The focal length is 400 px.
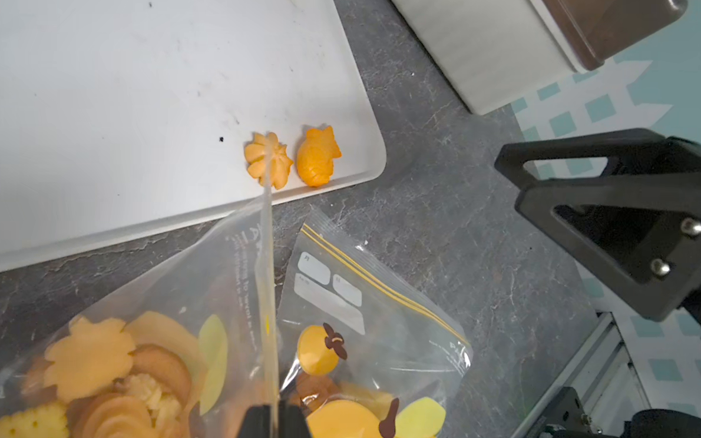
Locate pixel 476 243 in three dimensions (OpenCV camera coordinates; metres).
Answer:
(0.139, 0.025, 0.497)

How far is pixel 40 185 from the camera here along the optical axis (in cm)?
19.0

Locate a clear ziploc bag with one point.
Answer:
(128,396)

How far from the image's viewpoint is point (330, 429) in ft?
0.757

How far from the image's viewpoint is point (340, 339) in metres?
0.258

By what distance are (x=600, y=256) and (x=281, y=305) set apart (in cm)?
17.1

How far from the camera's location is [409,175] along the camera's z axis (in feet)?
1.456

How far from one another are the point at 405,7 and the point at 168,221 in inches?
16.12

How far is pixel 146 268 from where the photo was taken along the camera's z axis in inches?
8.83

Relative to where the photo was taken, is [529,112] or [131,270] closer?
[131,270]

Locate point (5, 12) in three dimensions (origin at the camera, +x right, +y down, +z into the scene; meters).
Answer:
(-0.205, -0.116, 0.195)

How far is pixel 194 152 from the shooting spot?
0.264 m

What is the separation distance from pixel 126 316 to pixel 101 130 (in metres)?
0.109

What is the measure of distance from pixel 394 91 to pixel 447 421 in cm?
31.9

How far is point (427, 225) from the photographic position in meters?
0.440

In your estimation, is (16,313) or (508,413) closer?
(16,313)

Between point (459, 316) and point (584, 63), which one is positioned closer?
point (459, 316)

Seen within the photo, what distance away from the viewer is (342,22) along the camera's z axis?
1.430ft
